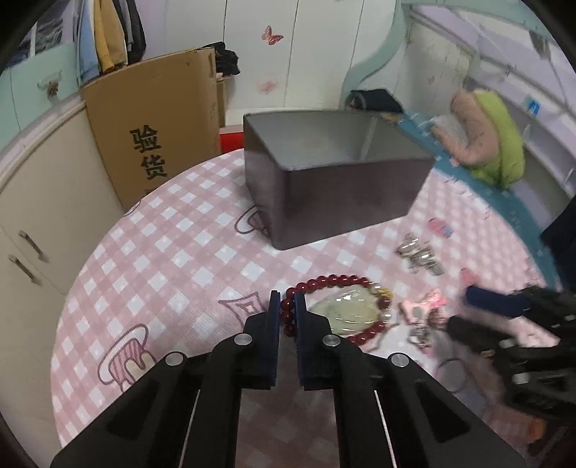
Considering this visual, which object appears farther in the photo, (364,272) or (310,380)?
(364,272)

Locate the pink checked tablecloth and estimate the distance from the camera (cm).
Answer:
(173, 244), 15.7 cm

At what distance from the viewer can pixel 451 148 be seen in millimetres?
1052

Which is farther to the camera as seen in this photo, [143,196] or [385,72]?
[385,72]

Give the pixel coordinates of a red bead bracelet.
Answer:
[338,279]

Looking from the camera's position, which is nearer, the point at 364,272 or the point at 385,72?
the point at 364,272

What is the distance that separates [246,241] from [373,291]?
9.8 centimetres

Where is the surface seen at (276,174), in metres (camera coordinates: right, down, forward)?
(-0.007, -0.036, 0.117)

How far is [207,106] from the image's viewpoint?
61.2cm

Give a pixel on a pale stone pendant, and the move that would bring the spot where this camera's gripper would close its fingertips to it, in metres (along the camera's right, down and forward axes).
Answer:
[346, 310], offset (0.035, 0.007, -0.001)

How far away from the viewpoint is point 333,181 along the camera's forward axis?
127mm

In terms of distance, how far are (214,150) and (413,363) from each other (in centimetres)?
88.9

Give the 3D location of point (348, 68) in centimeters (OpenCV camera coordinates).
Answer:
(39.3, -114.2, 111.1)

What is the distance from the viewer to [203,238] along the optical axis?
0.539 ft

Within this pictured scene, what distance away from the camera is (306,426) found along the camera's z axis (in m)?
0.090

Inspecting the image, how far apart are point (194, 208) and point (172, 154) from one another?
2.155 ft

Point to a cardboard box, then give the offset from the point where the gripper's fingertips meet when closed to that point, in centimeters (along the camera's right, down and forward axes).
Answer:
(155,118), offset (-43.7, -43.5, 41.9)

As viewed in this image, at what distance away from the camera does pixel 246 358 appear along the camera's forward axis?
74mm

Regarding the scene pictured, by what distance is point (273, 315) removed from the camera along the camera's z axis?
9.8 centimetres

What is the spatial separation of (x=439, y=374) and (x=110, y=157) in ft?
3.286

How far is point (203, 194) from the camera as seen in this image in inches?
7.71
